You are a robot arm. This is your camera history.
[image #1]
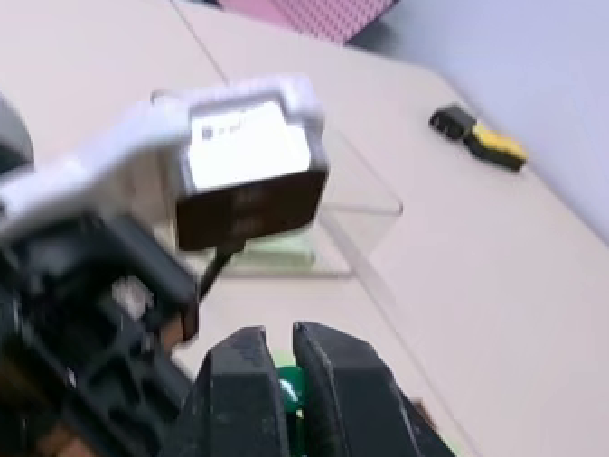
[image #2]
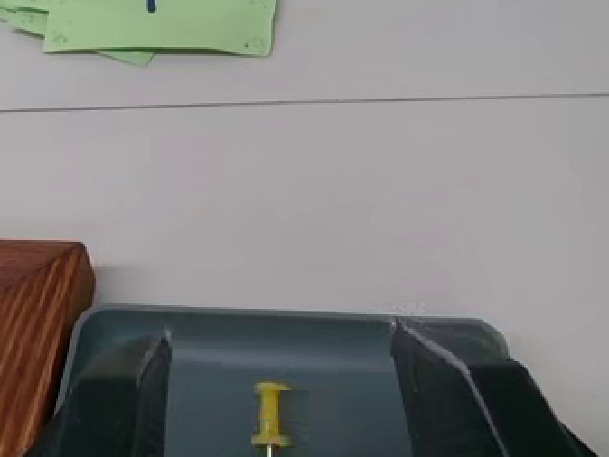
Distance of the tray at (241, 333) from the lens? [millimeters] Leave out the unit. 164
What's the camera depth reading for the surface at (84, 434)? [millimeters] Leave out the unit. 64
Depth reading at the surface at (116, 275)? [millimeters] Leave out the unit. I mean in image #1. 167
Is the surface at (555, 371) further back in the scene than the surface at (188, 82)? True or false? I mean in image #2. False
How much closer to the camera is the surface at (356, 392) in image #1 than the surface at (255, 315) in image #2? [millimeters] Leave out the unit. 89
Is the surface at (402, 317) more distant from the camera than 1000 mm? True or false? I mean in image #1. False
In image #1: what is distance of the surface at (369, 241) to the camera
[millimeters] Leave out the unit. 469
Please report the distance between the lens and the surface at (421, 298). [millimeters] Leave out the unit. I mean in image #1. 483
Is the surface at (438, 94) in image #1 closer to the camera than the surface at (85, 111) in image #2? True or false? False
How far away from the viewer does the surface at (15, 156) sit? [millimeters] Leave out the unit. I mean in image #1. 188
